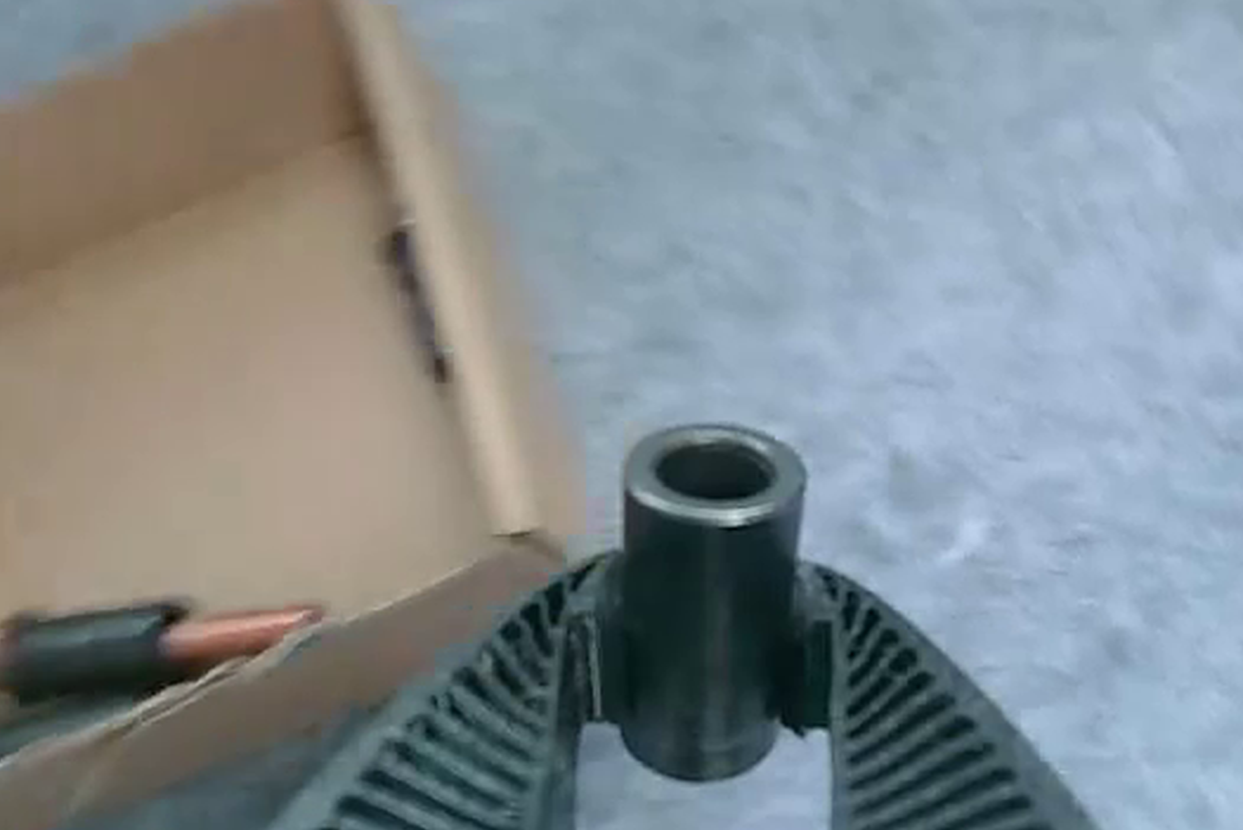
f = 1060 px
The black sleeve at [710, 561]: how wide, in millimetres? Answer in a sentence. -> In reality, the black sleeve at [710, 561] is 20 mm wide.
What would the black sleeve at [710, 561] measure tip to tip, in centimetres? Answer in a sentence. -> The estimated length of the black sleeve at [710, 561] is 3.8 cm.
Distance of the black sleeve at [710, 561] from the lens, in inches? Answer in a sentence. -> The range from the camera to the black sleeve at [710, 561] is 4.1 in.
